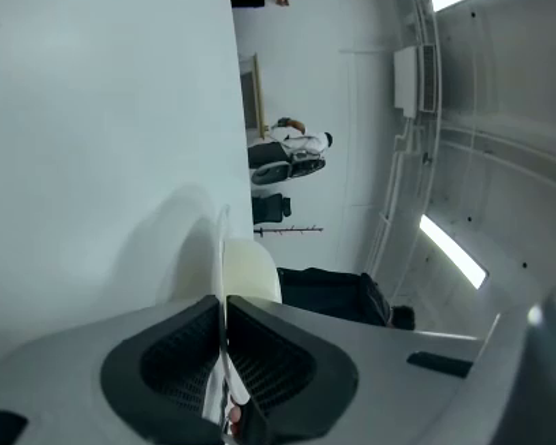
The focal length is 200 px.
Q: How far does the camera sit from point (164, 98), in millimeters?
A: About 110 millimeters
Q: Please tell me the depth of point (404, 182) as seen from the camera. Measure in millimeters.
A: About 3007 millimeters
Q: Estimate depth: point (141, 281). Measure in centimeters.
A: About 9.5 centimeters
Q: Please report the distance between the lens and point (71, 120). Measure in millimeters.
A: About 45 millimeters
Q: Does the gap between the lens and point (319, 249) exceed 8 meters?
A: No
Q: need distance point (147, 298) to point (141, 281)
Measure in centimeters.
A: About 1.4 centimeters
